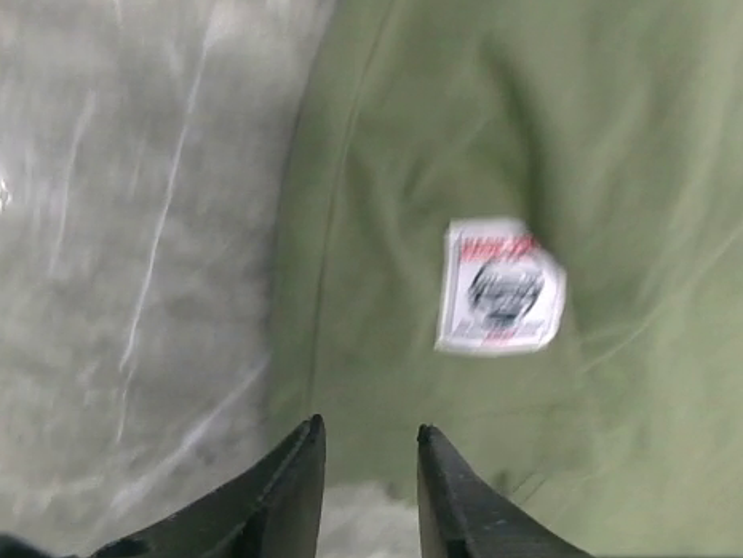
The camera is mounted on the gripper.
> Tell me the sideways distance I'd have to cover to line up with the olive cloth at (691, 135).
107mm right
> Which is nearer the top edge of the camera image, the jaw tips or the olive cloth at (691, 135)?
the olive cloth at (691, 135)
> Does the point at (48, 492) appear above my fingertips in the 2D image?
no
